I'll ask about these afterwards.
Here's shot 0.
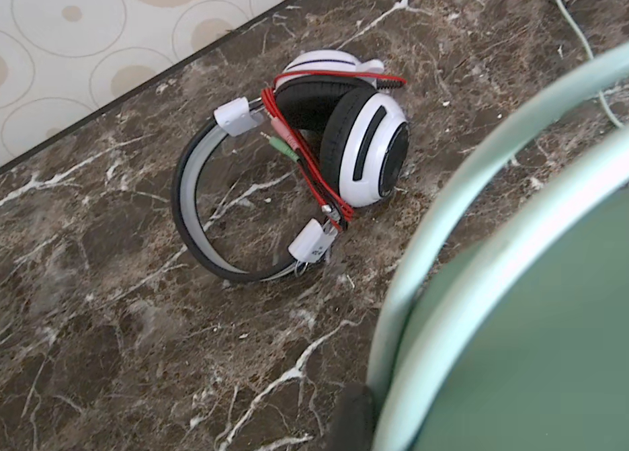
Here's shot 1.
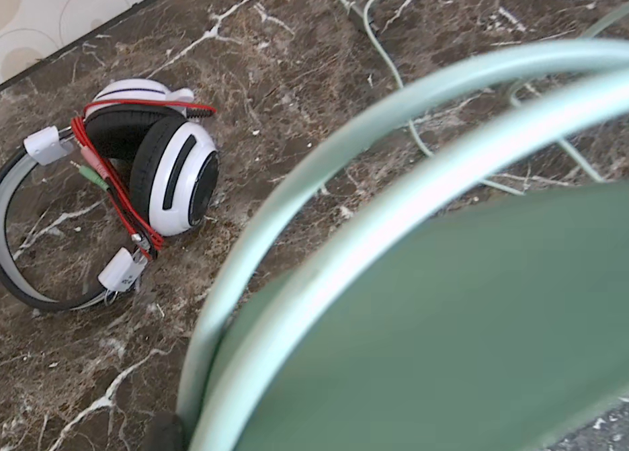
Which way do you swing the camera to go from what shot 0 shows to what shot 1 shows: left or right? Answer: right
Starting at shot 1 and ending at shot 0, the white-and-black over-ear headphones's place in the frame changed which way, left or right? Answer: right
